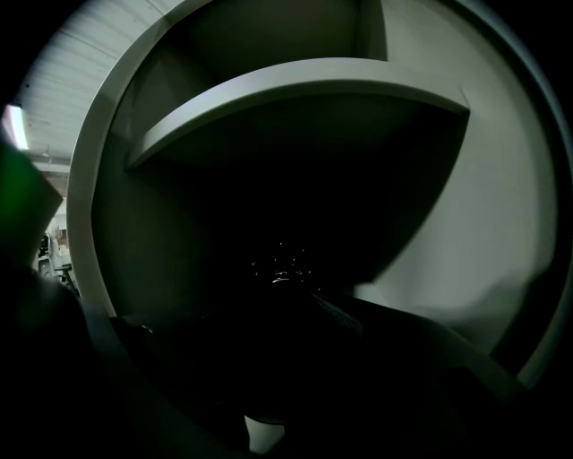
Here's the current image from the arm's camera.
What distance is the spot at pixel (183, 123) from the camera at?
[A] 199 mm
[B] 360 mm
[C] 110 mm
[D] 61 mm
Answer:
[D]
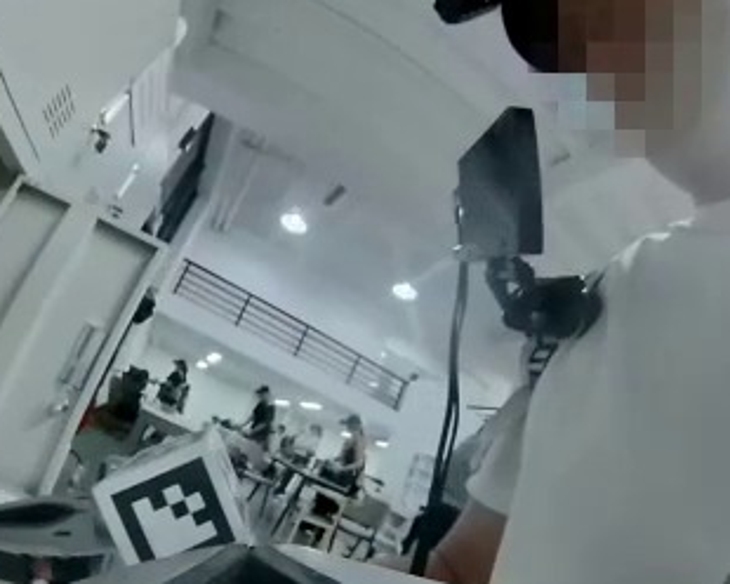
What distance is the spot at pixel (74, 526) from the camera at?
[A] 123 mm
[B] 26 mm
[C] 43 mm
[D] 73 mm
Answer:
[A]
